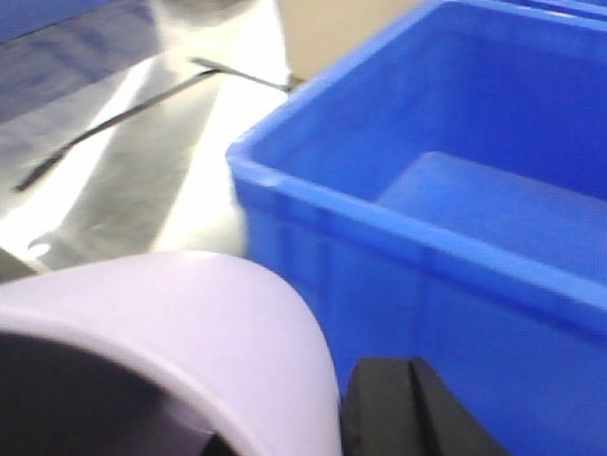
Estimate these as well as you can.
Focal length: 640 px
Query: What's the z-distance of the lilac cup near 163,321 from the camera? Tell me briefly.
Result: Close to 8.3cm.
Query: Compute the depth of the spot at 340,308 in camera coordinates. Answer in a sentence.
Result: Its depth is about 39.8cm.
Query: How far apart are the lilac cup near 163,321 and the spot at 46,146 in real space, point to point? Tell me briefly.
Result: About 70.4cm apart.
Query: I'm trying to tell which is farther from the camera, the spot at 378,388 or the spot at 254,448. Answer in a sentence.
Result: The spot at 378,388 is more distant.
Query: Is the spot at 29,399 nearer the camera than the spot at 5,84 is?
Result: yes
